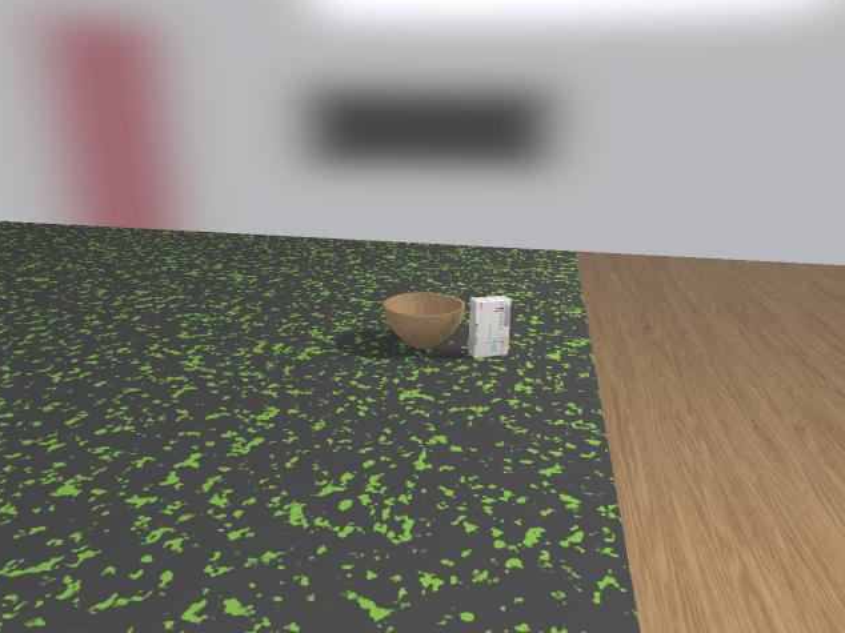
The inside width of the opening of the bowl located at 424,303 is 0.08 meters.
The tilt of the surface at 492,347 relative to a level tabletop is 90°.
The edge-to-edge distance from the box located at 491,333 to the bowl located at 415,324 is 0.01 meters.
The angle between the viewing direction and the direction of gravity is 72°.
